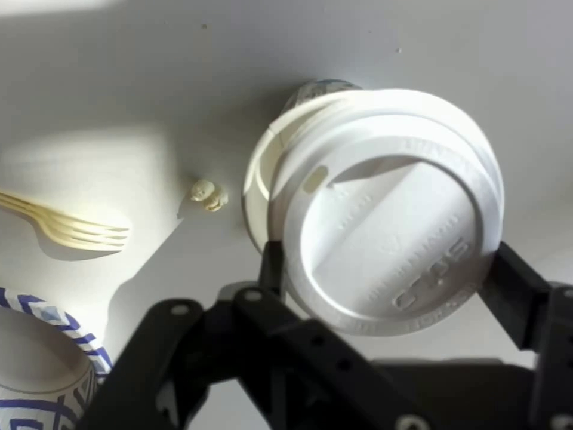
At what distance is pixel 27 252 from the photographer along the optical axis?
31.6 cm

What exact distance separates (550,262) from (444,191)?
0.784 ft

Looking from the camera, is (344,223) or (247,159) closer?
(344,223)

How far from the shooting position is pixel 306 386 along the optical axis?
8.6 cm

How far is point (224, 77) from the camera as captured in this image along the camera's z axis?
26.3 centimetres

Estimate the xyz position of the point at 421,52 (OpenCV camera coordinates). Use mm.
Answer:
(80, -96, 257)

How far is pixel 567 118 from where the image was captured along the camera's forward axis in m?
0.28

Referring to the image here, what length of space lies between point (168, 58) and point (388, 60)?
5.11 inches

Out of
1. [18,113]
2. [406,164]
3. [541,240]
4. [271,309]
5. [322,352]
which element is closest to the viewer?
[322,352]

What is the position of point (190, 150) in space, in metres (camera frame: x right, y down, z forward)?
(-0.061, -0.042, 0.283)

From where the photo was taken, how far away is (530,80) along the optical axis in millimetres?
265

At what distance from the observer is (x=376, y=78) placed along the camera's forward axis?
0.26 meters

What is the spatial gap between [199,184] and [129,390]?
0.21 meters

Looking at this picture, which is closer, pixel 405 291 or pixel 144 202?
pixel 405 291

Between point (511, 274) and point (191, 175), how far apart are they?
209 millimetres

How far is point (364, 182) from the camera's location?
0.482 feet

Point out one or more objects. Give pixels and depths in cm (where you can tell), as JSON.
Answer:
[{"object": "lid", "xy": [393, 230], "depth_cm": 15.2}, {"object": "bowl", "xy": [12, 296], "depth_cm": 29.0}, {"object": "cup", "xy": [257, 178]}, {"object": "fork", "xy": [73, 230], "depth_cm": 29.8}]

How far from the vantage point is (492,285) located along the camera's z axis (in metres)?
0.15
